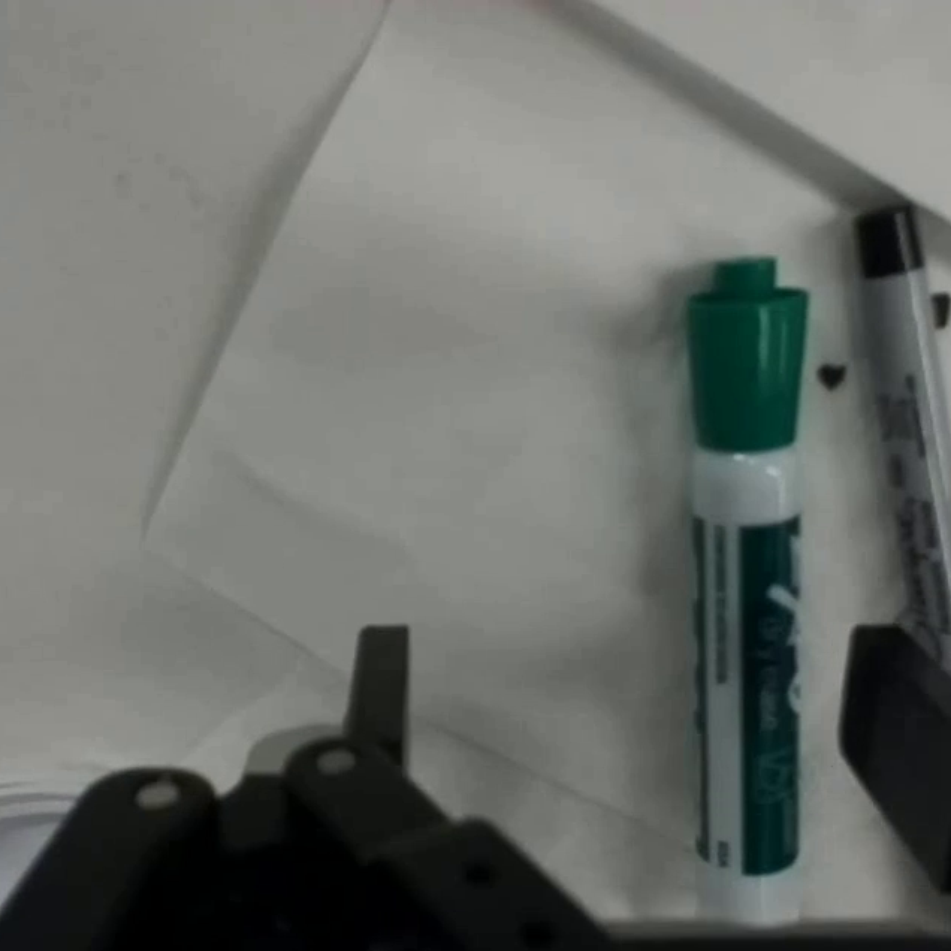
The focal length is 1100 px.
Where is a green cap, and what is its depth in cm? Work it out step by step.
Location: (751, 365)
Edge pixels: (747, 259), (747, 452)
Apparent span = 452 − 259 = 193 px
Actual span ≈ 2.9 cm
Depth = focal length × actual span ÷ apparent span = 1100 × 2.9 ÷ 193 = 16.5 cm
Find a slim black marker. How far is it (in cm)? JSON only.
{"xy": [914, 435], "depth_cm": 17.6}
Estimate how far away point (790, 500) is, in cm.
17.4
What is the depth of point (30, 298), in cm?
19.1
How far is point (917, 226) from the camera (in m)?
0.169
